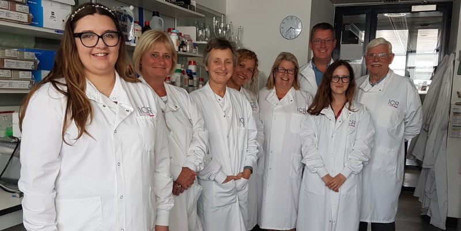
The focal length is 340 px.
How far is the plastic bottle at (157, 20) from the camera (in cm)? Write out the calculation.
Opposite edges: (156, 11), (156, 30)
True size ≈ 15.9 cm
Apparent size = 30 - 11 = 19 px
Depth = focal length · true size / apparent size = 340 · 15.9 / 19 = 284.5 cm
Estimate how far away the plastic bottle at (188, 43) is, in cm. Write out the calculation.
Opposite edges: (188, 34), (189, 52)
True size ≈ 16.7 cm
Apparent size = √((189 - 188)² + (52 - 34)²) = 18 px
Depth = focal length · true size / apparent size = 340 · 16.7 / 18 = 315.4 cm
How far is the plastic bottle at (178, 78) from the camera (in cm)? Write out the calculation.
Opposite edges: (177, 68), (178, 86)
True size ≈ 15.8 cm
Apparent size = √((178 - 177)² + (86 - 68)²) = 18 px
Depth = focal length · true size / apparent size = 340 · 15.8 / 18 = 298.4 cm
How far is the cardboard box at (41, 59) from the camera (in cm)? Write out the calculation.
Opposite edges: (17, 49), (56, 51)
True size ≈ 23.1 cm
Apparent size = √((56 - 17)² + (51 - 49)²) = 39 px
Depth = focal length · true size / apparent size = 340 · 23.1 / 39 = 201.4 cm
